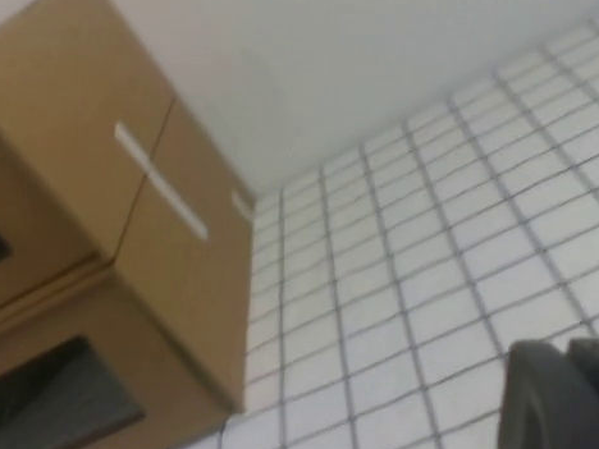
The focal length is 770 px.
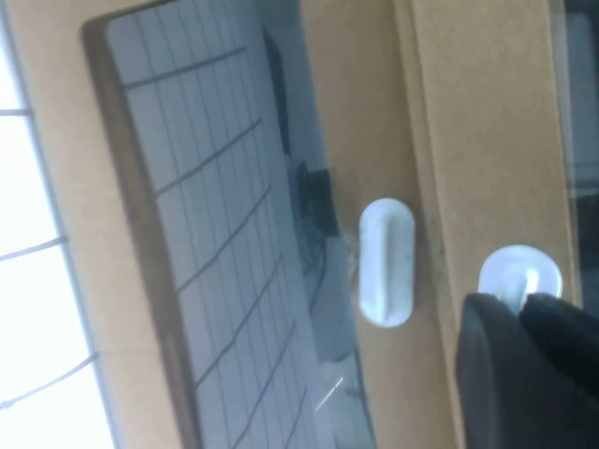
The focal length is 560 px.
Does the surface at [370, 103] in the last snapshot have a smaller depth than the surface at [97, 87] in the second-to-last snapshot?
Yes
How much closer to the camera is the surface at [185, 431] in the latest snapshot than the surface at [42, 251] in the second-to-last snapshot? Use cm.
23.5 cm
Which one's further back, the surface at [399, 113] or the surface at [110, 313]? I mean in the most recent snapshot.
The surface at [110, 313]
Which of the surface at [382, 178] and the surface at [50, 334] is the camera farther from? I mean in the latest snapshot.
The surface at [50, 334]
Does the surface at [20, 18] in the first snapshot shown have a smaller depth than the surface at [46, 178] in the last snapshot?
No
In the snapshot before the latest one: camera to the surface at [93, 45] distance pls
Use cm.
61.8 cm
